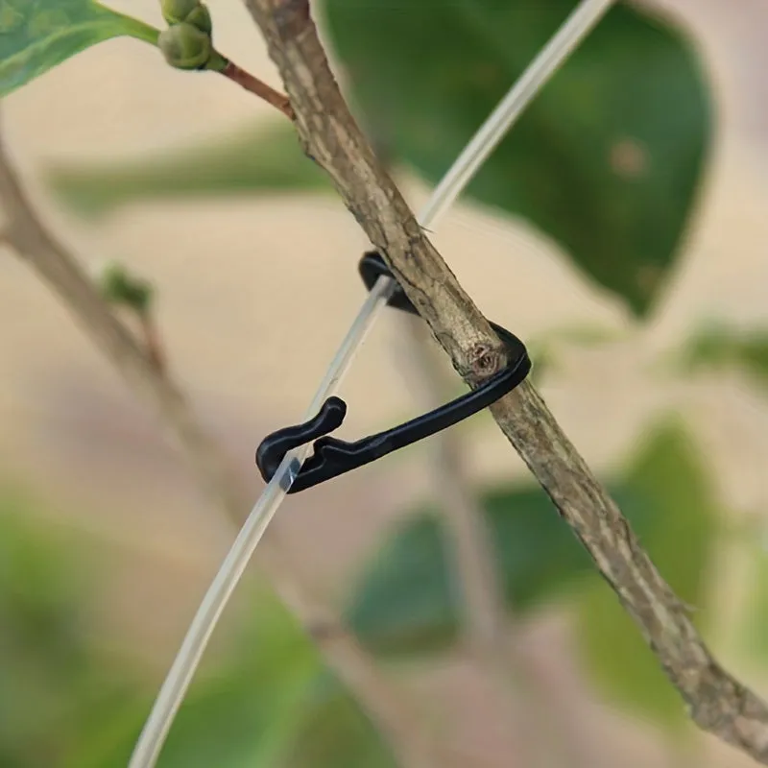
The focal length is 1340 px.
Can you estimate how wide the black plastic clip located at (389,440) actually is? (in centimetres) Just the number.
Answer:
2.1
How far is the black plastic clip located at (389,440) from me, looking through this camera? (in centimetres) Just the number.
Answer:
14.9
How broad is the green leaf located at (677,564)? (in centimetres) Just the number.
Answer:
2.3
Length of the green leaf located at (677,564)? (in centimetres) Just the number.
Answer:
5.6
